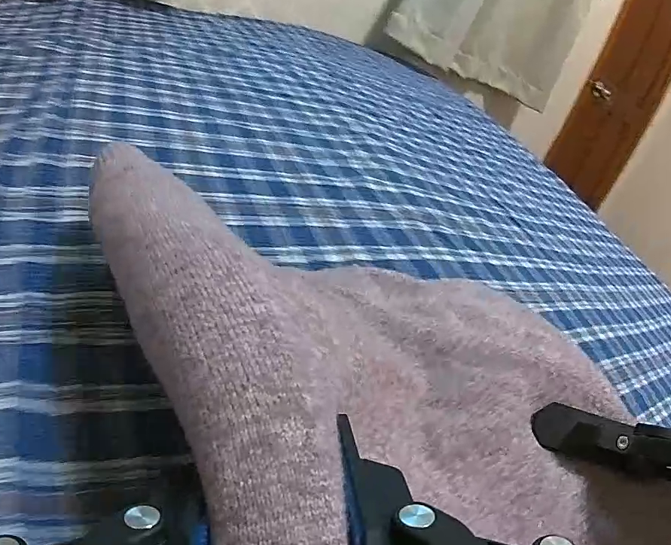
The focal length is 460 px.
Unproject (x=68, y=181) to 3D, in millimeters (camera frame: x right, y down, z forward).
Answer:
(-180, -66, 276)

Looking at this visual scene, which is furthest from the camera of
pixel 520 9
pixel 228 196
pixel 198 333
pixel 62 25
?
pixel 520 9

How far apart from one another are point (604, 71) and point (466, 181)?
1.753m

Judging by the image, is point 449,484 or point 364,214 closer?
point 449,484

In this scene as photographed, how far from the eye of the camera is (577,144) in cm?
195.5

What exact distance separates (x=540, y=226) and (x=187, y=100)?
456 mm

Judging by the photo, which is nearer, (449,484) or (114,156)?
(449,484)

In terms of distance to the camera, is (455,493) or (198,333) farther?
(455,493)

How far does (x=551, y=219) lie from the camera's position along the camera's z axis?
0.624 metres

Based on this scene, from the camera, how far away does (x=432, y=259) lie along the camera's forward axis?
372 millimetres

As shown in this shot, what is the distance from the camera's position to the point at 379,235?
368 mm

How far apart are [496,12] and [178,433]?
1.414 metres

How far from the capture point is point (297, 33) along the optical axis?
3.244 feet

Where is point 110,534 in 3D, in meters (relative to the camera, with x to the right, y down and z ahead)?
(-0.038, 0.045, 0.065)

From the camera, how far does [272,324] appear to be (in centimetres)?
12.4

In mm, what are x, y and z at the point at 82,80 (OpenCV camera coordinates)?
(-259, -210, 410)

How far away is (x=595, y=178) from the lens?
2.125m

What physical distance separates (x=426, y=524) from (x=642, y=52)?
2442 mm

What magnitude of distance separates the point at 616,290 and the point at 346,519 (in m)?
0.579

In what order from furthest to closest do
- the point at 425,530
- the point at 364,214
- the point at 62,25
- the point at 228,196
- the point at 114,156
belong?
the point at 62,25, the point at 364,214, the point at 228,196, the point at 114,156, the point at 425,530

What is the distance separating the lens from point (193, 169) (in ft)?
1.131

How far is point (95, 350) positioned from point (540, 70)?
163.3 centimetres

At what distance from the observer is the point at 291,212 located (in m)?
0.347
